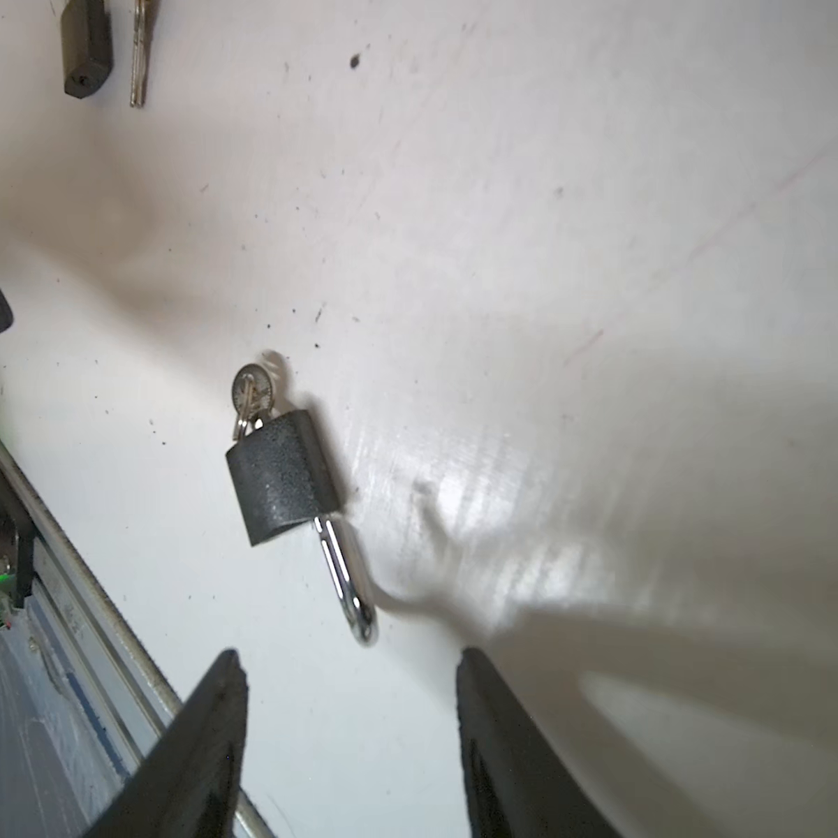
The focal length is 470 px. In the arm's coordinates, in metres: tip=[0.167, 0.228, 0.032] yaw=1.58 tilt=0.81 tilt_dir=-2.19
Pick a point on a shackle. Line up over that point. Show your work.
Shackle: at (343, 573)
Going straight down, the gripper lands at: (419, 623)
Gap right in the picture ≈ -0.024 m
Gap up in the picture ≈ 0.007 m
Picture right, in the arm's axes = (cos(yaw), sin(yaw)) = (cos(1.58), sin(1.58)) = (-0.009, 1.000)
Picture up, in the arm's axes = (-sin(yaw), cos(yaw)) = (-1.000, -0.009)
Move = gap right × picture right + gap up × picture up = -0.024 × (-0.009, 1.000) + 0.007 × (-1.000, -0.009) = (-0.007, -0.024) m
Target = tip + move = (0.167, 0.228) + (-0.007, -0.024) = (0.160, 0.204) m
Distance to move = √((-0.007)² + (-0.024)²) = 0.025 m
Lined up to begin with (within 0.02 m)? 0.025 ≥ 0.02, so no
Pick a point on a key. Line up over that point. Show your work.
Key: at (248, 385)
Going straight down, the gripper lands at: (419, 623)
Gap right in the picture ≈ -0.059 m
Gap up in the picture ≈ 0.056 m
Picture right, in the arm's axes = (cos(yaw), sin(yaw)) = (cos(1.58), sin(1.58)) = (-0.009, 1.000)
Picture up, in the arm's axes = (-sin(yaw), cos(yaw)) = (-1.000, -0.009)
Move = gap right × picture right + gap up × picture up = -0.059 × (-0.009, 1.000) + 0.056 × (-1.000, -0.009) = (-0.055, -0.060) m
Target = tip + move = (0.167, 0.228) + (-0.055, -0.060) = (0.112, 0.168) m
Distance to move = √((-0.055)² + (-0.060)²) = 0.081 m
Lined up to begin with (within 0.02 m)? 0.081 ≥ 0.02, so no
